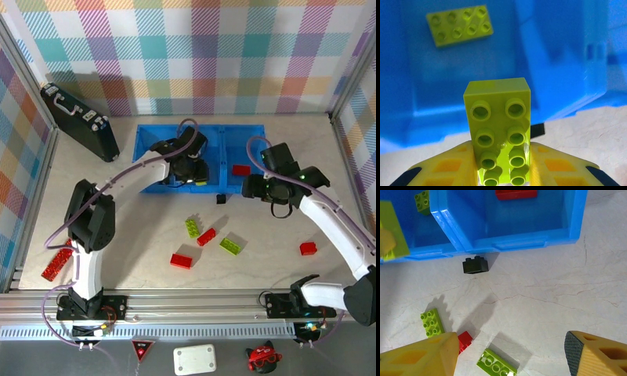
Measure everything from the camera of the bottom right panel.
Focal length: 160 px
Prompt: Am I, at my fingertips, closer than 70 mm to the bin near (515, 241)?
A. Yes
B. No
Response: B

